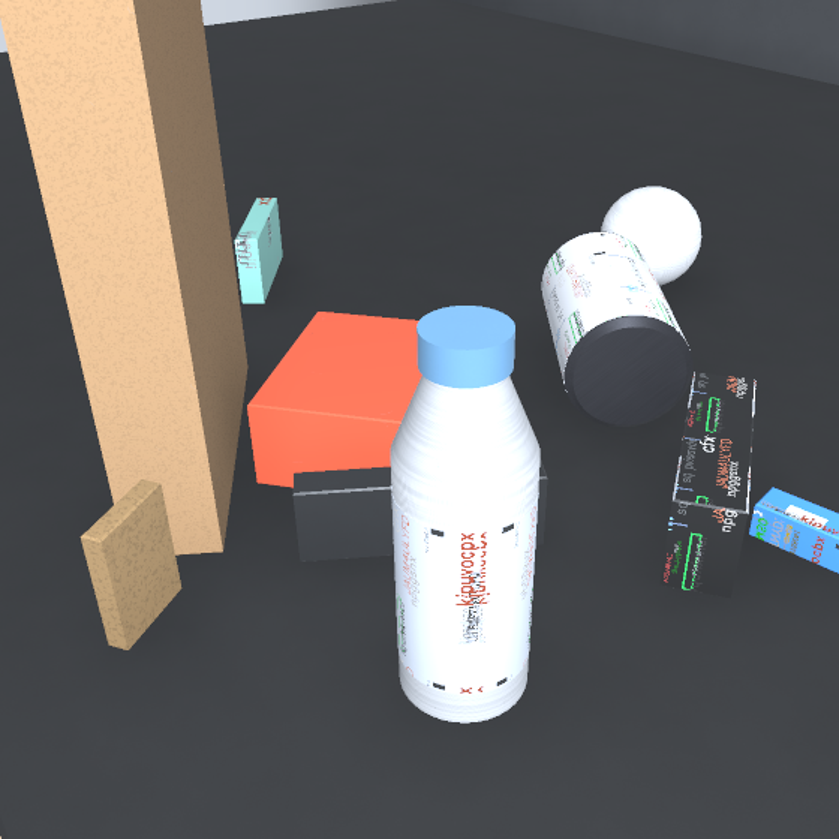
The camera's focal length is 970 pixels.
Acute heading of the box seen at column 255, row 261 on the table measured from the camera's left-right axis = 88 deg
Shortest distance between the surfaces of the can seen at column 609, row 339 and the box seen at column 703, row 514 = 1.7 centimetres
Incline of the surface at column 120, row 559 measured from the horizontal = 90 deg
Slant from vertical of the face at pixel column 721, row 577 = 0 deg
